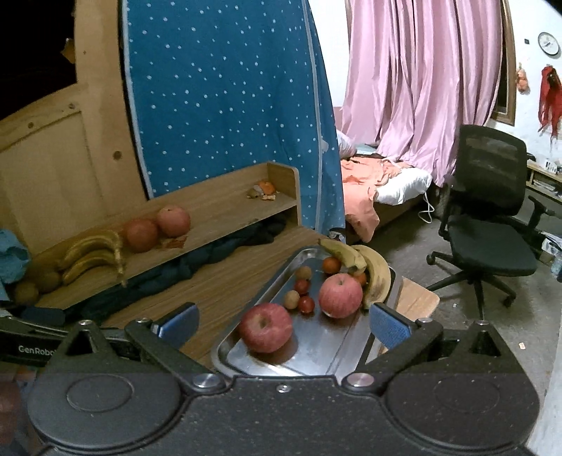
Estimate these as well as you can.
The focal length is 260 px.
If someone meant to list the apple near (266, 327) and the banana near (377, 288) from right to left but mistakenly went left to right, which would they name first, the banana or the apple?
the apple
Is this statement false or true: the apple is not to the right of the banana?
true
